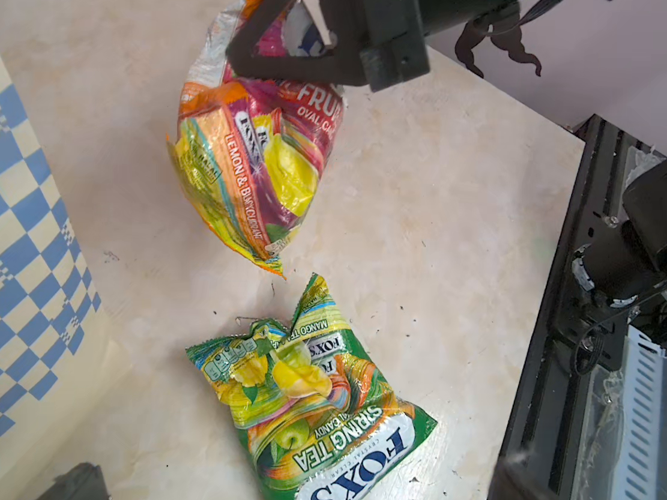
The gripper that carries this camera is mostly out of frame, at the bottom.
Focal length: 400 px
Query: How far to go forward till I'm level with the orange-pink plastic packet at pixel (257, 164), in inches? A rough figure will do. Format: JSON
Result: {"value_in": 6}
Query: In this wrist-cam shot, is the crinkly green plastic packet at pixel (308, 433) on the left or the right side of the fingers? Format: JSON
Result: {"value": "right"}
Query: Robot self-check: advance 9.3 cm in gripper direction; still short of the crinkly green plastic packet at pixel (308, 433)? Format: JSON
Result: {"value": true}
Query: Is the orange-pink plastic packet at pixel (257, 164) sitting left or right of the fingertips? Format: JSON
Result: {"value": "left"}
